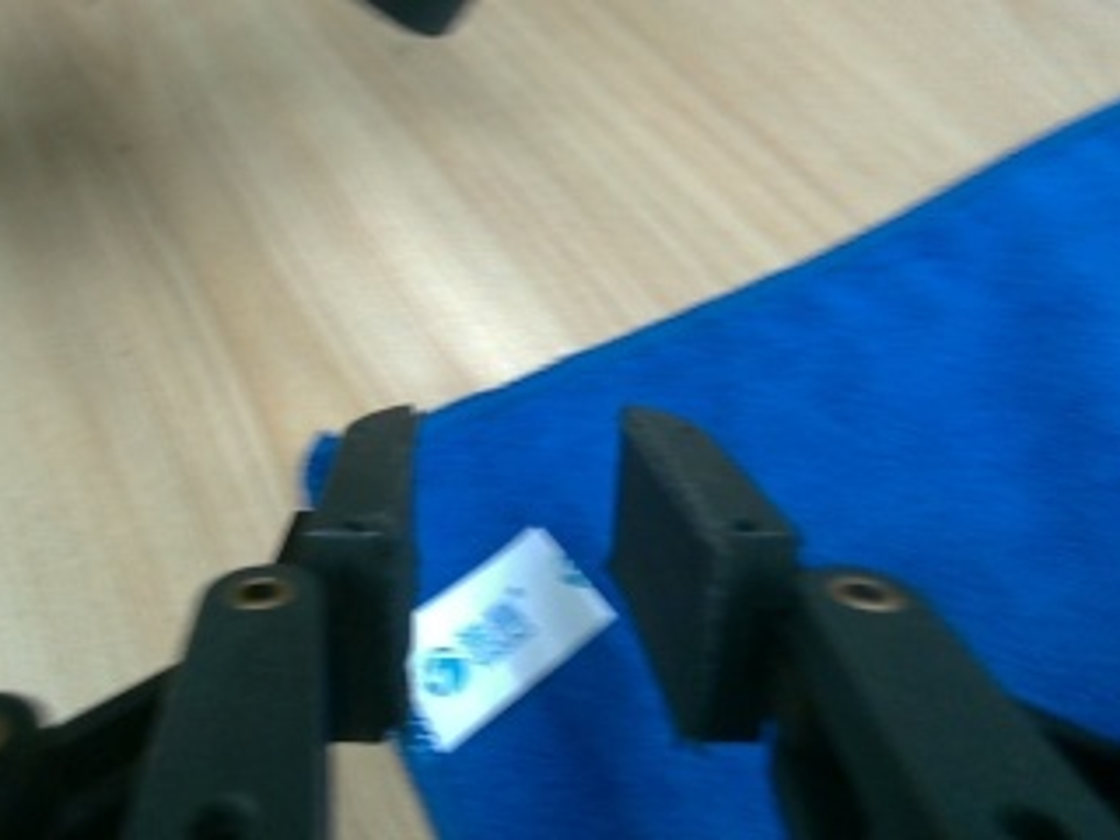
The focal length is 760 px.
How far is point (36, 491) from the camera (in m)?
0.149
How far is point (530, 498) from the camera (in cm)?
14.4
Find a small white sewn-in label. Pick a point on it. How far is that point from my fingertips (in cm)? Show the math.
Where the fingertips would meet: pixel (513, 463), depth ≈ 11.2 cm
Small white sewn-in label: pixel (509, 631), depth ≈ 13.2 cm
Forward = object depth - fingertip depth = 13.2 - 11.2 = 2.0 cm
Right of the fingertips ≈ 0.1 cm
Down from the fingertips ≈ 3.0 cm
Straight-line distance = √(forward² + right² + down²) = √(2.0² + 0.1² + 3.0²) = 3.6 cm
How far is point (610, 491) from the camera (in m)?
0.145
